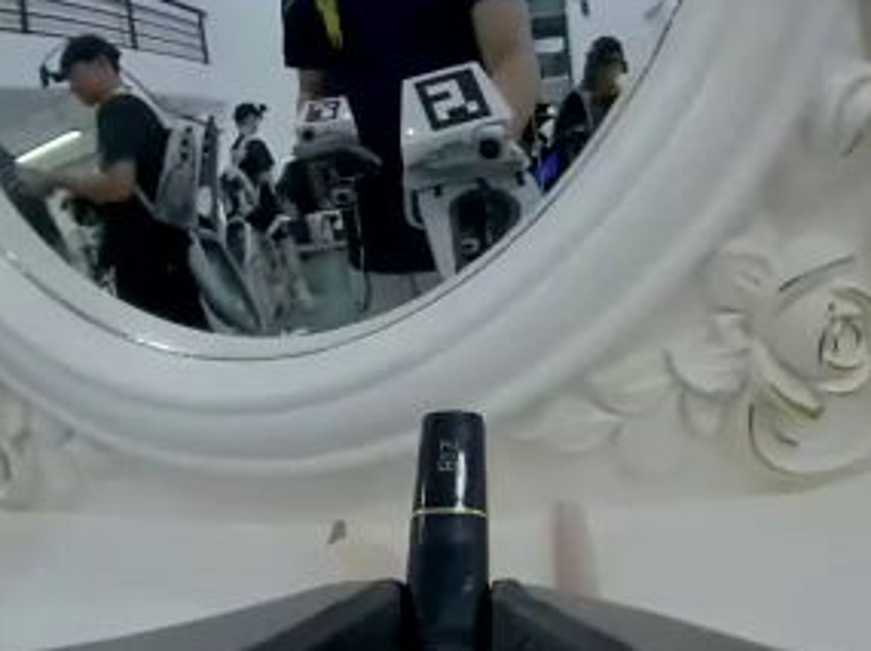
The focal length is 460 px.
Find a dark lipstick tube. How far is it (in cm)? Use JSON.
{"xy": [447, 536], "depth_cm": 11.3}
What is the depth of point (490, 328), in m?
0.175
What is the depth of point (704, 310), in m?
0.180
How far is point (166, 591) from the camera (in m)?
0.211
